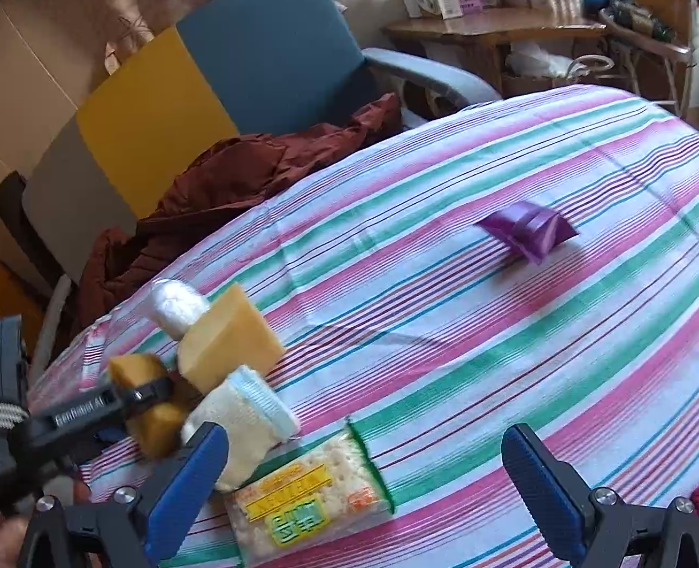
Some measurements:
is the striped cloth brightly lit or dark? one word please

bright

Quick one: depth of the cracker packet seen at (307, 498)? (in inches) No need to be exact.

6 inches

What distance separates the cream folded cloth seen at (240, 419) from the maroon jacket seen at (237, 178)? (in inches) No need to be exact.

15 inches

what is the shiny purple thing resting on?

it's resting on the striped cloth.

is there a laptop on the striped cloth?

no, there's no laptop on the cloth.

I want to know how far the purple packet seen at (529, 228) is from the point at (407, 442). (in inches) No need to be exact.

6 inches

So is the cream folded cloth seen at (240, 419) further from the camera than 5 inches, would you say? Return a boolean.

True

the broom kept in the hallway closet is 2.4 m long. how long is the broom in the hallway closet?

2.4 m long

